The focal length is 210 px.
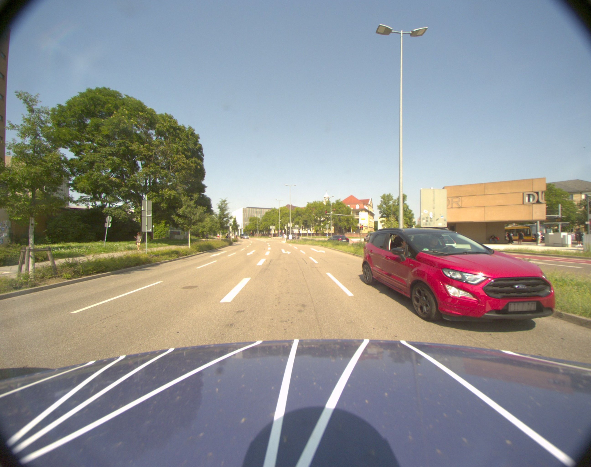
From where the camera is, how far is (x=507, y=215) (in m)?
24.3

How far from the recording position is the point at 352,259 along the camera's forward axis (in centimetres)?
1296

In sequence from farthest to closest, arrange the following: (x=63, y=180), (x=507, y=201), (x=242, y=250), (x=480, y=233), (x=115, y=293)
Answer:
(x=480, y=233) > (x=507, y=201) > (x=242, y=250) > (x=63, y=180) > (x=115, y=293)

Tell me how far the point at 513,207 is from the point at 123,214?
44.2m

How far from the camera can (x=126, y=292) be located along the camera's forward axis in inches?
258

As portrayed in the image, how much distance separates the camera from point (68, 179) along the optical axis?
24.3 feet

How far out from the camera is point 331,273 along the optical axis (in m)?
8.55

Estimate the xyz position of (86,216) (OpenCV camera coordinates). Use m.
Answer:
(-29.72, -2.78, 29.35)

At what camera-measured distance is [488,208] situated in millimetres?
25123

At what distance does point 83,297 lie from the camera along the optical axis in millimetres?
6072

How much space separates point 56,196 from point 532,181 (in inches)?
1533

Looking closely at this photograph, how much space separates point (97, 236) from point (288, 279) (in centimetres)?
3857

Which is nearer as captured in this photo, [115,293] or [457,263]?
[457,263]

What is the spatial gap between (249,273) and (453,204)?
28.9 m

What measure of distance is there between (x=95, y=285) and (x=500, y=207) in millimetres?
36207

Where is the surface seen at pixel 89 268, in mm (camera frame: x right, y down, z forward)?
(-8457, 1323, 8456)

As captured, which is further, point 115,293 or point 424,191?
point 424,191

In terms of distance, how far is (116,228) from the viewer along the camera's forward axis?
105ft

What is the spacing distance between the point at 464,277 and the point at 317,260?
989 cm

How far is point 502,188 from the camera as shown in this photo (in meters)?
24.5

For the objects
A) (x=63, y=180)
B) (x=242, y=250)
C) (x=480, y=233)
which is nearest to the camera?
(x=63, y=180)

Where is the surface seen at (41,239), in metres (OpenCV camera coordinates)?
(-26.09, 0.43, 21.24)

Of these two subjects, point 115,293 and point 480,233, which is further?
point 480,233
